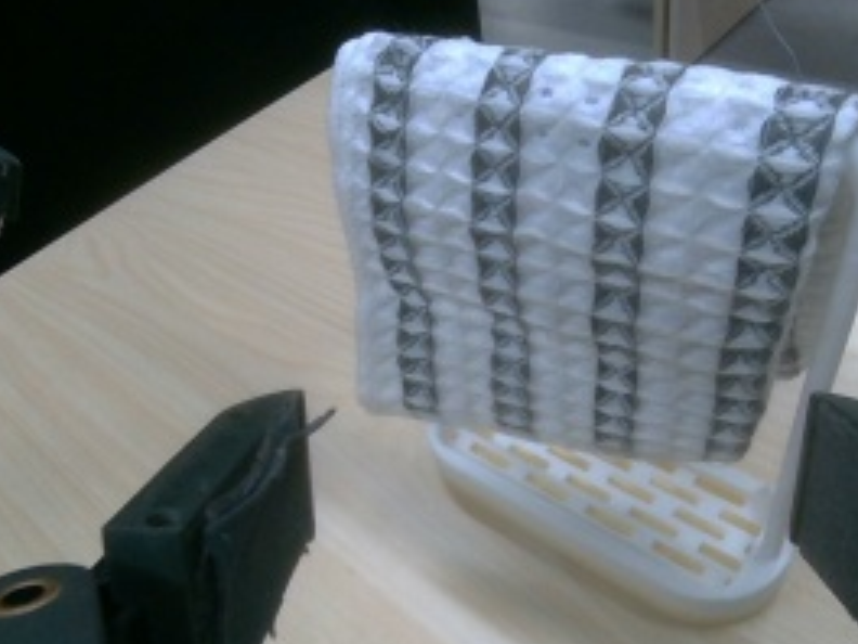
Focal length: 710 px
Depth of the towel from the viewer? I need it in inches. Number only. 6.8
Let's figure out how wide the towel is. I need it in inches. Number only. 5.4
